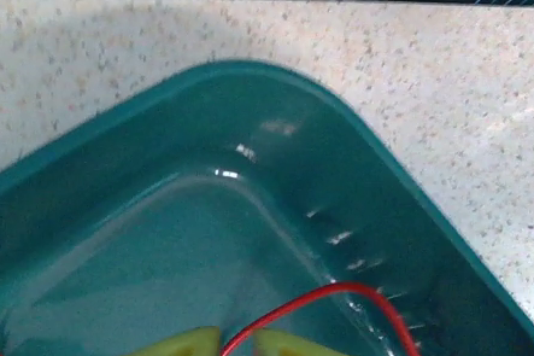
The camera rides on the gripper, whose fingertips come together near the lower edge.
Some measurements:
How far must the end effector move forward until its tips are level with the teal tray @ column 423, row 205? Approx. 7.5 cm
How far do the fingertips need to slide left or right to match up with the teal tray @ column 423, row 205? 6.5 cm to the right
